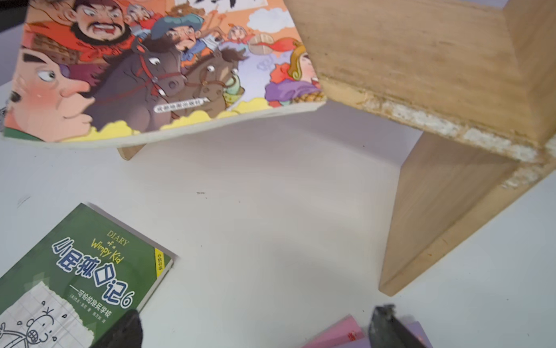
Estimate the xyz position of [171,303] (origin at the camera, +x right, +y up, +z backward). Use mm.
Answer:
(-114, -128, -276)

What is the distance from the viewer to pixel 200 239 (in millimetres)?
323

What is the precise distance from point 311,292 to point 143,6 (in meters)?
0.29

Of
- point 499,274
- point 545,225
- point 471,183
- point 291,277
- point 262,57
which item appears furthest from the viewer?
point 545,225

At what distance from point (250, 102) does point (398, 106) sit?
88mm

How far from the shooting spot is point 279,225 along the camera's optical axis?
1.137 ft

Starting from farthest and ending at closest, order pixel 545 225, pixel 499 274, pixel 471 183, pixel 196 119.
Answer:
1. pixel 545 225
2. pixel 499 274
3. pixel 471 183
4. pixel 196 119

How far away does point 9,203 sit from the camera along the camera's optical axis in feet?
1.05

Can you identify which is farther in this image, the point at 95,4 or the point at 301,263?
the point at 301,263

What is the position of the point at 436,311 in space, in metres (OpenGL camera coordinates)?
(0.166, -0.136, -0.305)

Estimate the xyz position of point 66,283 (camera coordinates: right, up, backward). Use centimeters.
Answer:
(-22.3, -10.8, -26.3)

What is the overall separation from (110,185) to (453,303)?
44.0 centimetres

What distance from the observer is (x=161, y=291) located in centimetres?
28.1

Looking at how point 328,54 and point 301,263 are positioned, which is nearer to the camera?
point 328,54

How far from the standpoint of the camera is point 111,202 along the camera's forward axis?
0.34m

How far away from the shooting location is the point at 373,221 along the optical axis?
36.6 cm

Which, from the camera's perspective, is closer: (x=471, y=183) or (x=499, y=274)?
(x=471, y=183)

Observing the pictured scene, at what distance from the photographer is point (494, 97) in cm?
17.4

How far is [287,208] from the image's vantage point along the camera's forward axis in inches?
14.31

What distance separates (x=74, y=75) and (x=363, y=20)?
216mm

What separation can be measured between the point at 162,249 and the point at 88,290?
80 mm

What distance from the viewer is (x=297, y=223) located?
352 mm

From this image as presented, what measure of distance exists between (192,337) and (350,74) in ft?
0.86
